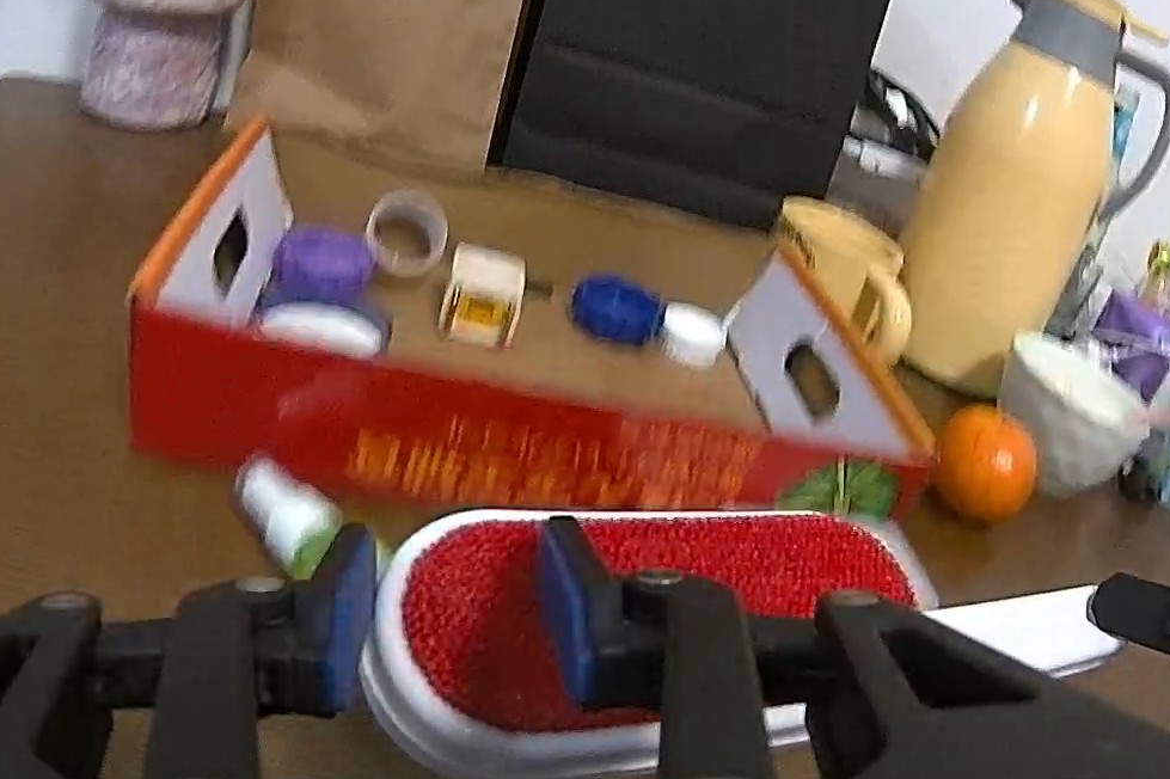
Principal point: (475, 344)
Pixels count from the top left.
Q1. Relative to the camera, where is the tape roll? Axes are x right, y up, z backward; units are mm.
A1. (-33, 54, -523)

Q2. camera frame is x right, y up, z backward. where is the purple jar, in mm?
A2. (-73, 33, -466)

